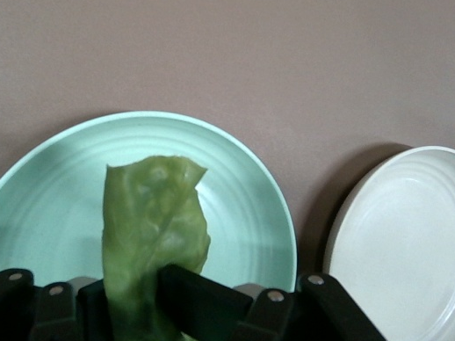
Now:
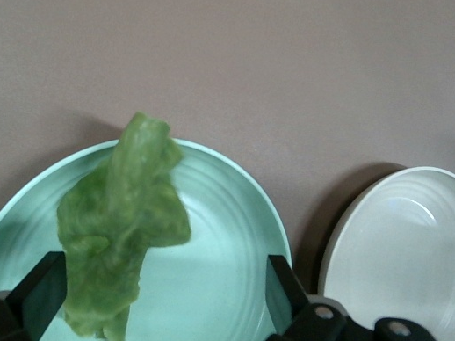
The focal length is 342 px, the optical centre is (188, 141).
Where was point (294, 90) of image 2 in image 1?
[298, 68]
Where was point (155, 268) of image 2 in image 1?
hidden
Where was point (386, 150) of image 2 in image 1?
[392, 129]
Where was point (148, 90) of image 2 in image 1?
[147, 67]
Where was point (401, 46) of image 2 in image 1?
[407, 22]
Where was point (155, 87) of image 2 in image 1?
[154, 64]
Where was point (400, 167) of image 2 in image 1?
[405, 147]
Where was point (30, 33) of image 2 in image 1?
[23, 7]
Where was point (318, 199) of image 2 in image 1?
[323, 179]
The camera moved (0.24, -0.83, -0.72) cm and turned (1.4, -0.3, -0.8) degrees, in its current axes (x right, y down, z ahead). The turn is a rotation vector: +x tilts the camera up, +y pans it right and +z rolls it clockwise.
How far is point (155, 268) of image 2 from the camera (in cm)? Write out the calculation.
Match in image 1: hidden, so can't triangulate
Depth by eye ≈ 21.7 cm
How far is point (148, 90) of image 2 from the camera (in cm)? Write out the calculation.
Match in image 1: (147, 67)
Lens distortion: small
Without the rotation = (147, 67) rotated by (-1.4, 0.3, 0.8) degrees = (150, 75)
Shift in y = 75 − 90 = -15 px
Pixels from centre = 75 − 141 = -66 px
Depth = (focal length × move down − pixels from centre × move ahead) ÷ shift = (342 × (-0.83) − (-66) × (-0.72)) ÷ (-15) = (-283.86 − 47.52) ÷ (-15) = -331.38 ÷ (-15) = 22.1 cm
